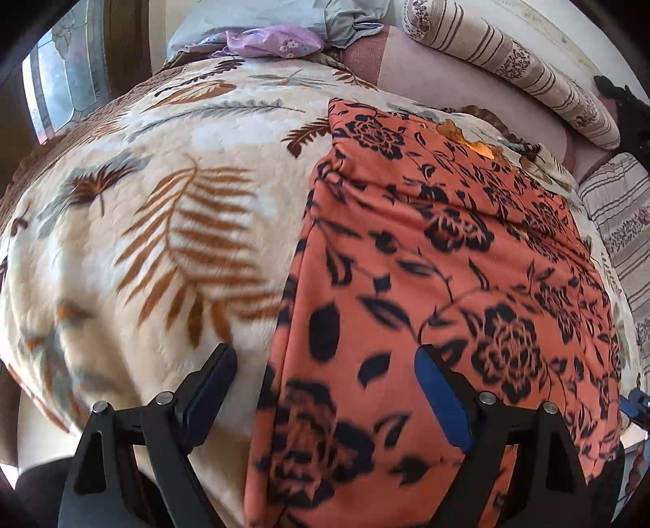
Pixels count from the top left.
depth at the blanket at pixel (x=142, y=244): 5 inches
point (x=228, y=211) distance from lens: 6 inches
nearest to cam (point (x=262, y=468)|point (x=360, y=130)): point (x=262, y=468)
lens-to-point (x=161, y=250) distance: 5 inches
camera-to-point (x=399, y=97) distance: 17 inches
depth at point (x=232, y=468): 3 inches
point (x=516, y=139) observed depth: 16 inches
